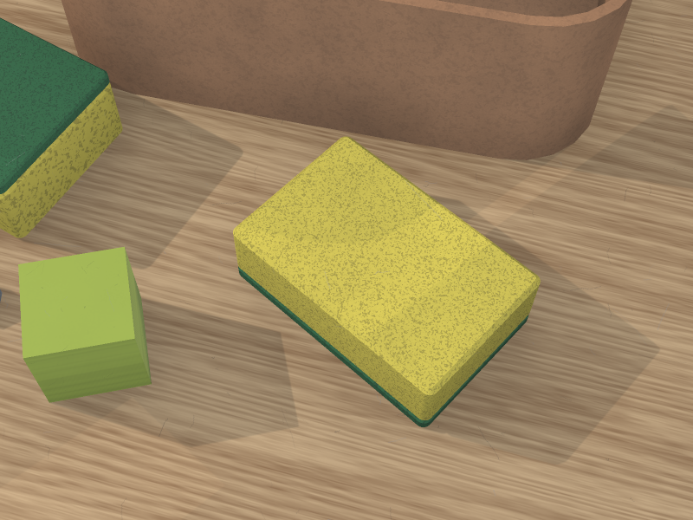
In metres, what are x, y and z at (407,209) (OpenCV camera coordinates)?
(0.025, -0.021, 0.411)

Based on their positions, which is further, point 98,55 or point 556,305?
point 98,55

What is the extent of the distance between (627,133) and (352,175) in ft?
0.47

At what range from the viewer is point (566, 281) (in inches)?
17.10

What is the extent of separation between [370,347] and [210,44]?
157mm

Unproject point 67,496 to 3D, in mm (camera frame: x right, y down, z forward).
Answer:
(-105, 89, 383)

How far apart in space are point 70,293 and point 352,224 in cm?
11.2

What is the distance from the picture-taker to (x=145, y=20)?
1.440ft

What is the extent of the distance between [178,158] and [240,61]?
0.175 ft

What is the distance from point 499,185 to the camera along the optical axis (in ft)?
1.51

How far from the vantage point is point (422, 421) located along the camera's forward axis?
39.4cm

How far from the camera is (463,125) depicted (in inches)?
17.83

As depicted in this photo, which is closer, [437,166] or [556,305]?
[556,305]

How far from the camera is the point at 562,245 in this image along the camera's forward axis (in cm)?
44.4

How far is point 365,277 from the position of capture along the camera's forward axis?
1.294 ft

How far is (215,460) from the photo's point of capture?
1.282 feet

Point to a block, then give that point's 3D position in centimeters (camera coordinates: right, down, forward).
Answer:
(83, 324), at (-9.7, 2.4, 37.5)

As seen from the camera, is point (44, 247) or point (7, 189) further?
point (44, 247)
